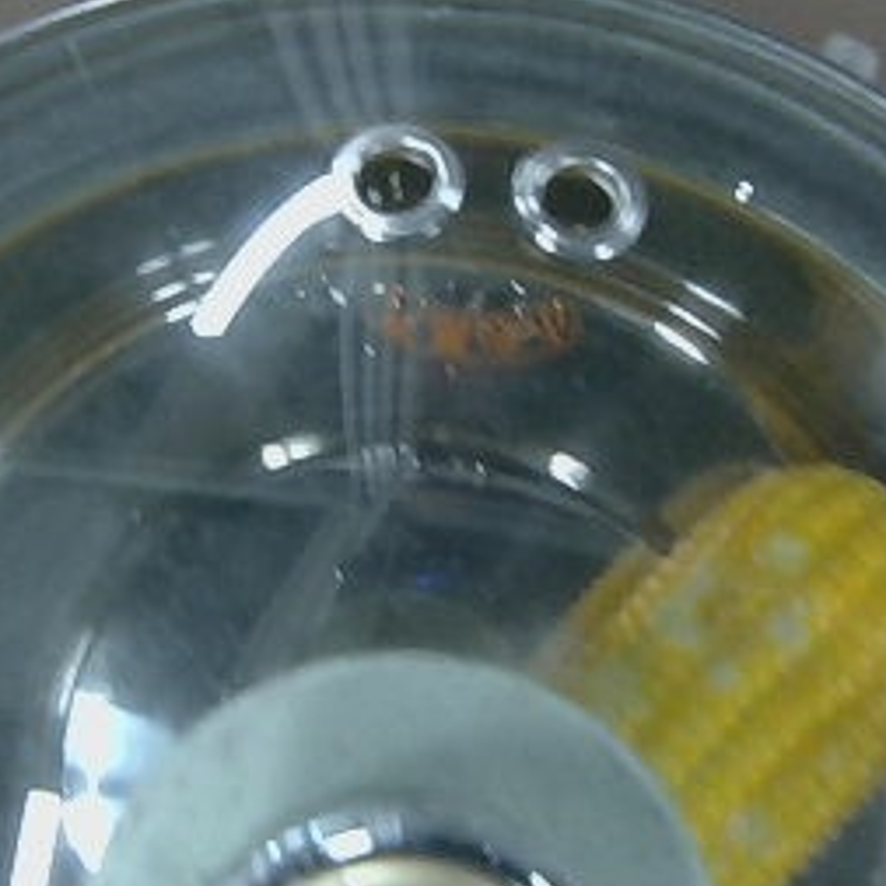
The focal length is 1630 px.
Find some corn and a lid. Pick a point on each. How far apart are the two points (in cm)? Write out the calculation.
Corn: pixel (779, 656), depth: about 24.9 cm
Lid: pixel (439, 450), depth: about 30.4 cm
Difference across the image: about 6.2 cm
Depth difference = 30.4 - 24.9 = 5.5 cm
Distance = sqrt(difference across the image^2 + depth difference^2) = sqrt(6.2^2 + 5.5^2) = 8.3 cm
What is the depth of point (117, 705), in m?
0.306
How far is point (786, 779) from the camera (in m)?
0.249
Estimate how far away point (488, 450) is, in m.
0.302
